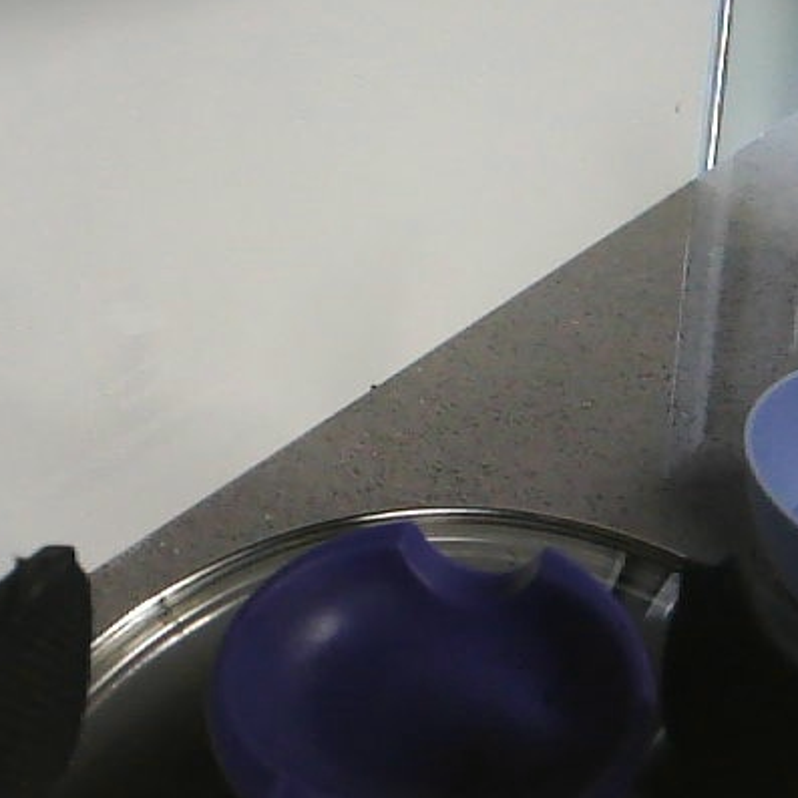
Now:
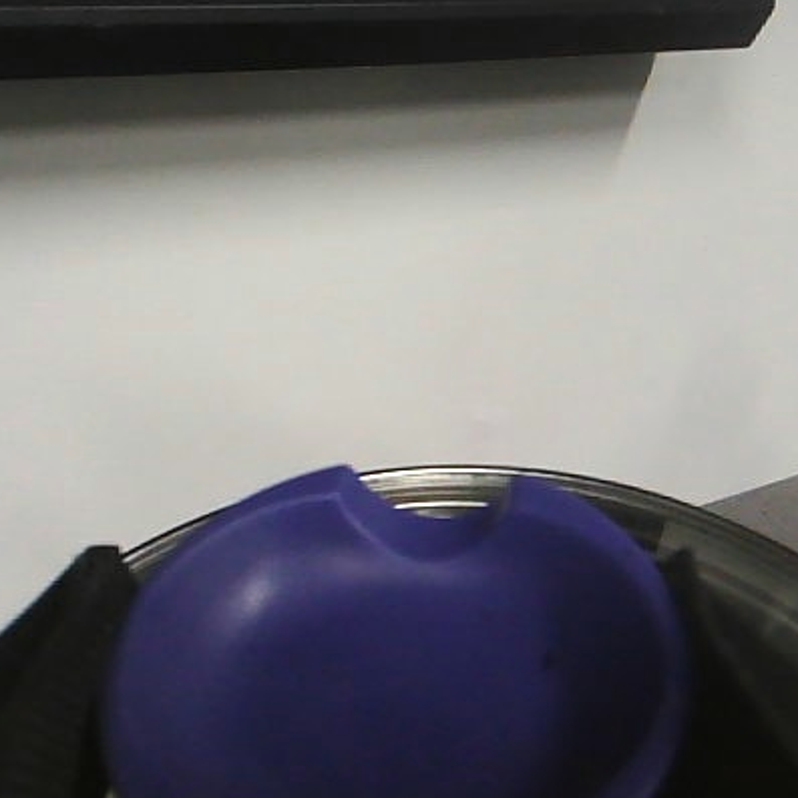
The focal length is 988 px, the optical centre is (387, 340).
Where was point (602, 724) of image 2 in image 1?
on the gripper
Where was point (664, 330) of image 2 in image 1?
[347, 171]
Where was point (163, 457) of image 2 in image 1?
out of view
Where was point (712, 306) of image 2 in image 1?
[398, 129]
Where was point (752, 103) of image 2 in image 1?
out of view
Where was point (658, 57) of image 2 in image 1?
out of view
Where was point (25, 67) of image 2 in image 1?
out of view
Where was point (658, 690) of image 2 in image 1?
on the gripper
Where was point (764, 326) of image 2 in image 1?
[460, 141]
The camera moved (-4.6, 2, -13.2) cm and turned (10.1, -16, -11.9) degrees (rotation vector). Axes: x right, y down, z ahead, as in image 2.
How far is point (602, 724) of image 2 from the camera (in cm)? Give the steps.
In image 1: it moves with the camera, so can't triangulate
Depth: about 9.1 cm
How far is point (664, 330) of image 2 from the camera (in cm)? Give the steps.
In image 1: (347, 171)
Lens distortion: small
Without the rotation = (347, 171) rotated by (-10.1, 16, 11.9) degrees = (643, 369)
Disparity in y = 369 - 330 = 39 px
Pixels from centre = 369 - 340 = 29 px
Depth = (focal length * move down - pixels from centre * move ahead) / disparity = (988 * 2 - 29 * (-13.2)) / 39 = (1976 - (-382.8)) / 39 = 2358.8 / 39 = 60.5 cm
